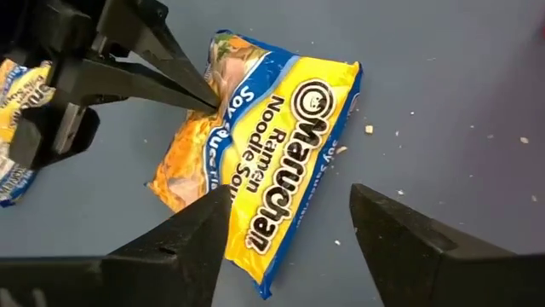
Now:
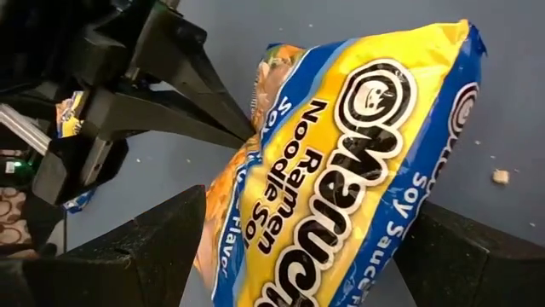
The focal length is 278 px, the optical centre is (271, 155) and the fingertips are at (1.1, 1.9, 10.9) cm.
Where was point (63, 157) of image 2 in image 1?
[37, 123]
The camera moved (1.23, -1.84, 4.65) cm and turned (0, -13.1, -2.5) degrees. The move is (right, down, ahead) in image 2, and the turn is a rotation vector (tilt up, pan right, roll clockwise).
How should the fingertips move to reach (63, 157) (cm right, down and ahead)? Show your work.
In image 1: (37, 123)
Lens distortion: small
Corrected for the turn = (37, 123) rotated by (0, 13.1, 2.5) degrees = (131, 120)
Shift in x = 131 - 63 = 68 px
Pixels from centre = 131 - 271 = -140 px
Depth = (focal length · move right - pixels from centre · move ahead) / shift = (278 · 1.23 - (-140) · 4.65) / 68 = (341.94 - (-651)) / 68 = 992.94 / 68 = 14.6 cm
Right of the camera ≈ -11.1 cm
Down from the camera ≈ 0.1 cm
From the fingertips = (right, down, depth) - fingertips = (-11.1, 0.1, 14.6) - (1.1, 1.9, 10.9) = (-12.2, -1.8, 3.7) cm
Would closing now pinch that exact spot? no
